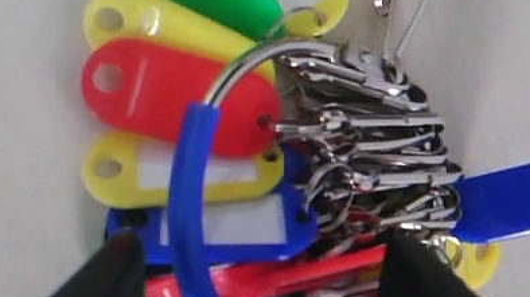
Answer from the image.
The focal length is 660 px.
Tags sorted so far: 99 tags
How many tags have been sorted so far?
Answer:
99 tags
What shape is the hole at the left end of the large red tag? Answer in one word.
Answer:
Round
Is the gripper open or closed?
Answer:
The gripper is open, with its two dark fingertips apart at the bottom of the view.
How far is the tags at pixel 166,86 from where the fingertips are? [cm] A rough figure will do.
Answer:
About 6 centimeters
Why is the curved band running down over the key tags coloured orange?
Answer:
The curved band isn't orange; it is blue with a silver metal part at the top.
